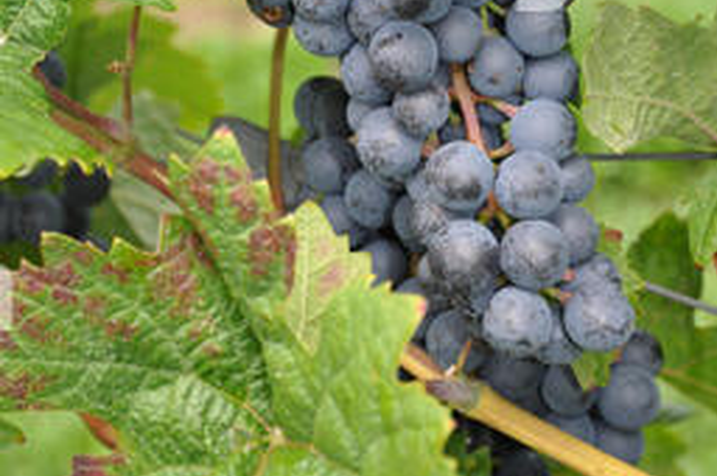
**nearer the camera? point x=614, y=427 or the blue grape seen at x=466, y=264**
the blue grape seen at x=466, y=264

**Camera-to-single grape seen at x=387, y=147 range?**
44.8 centimetres

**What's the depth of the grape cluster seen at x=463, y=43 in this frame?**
45.2 centimetres

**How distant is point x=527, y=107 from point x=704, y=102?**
7.1 centimetres

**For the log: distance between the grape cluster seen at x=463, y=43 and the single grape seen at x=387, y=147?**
2.6 centimetres

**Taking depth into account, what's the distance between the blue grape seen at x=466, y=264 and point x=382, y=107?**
4.0 centimetres

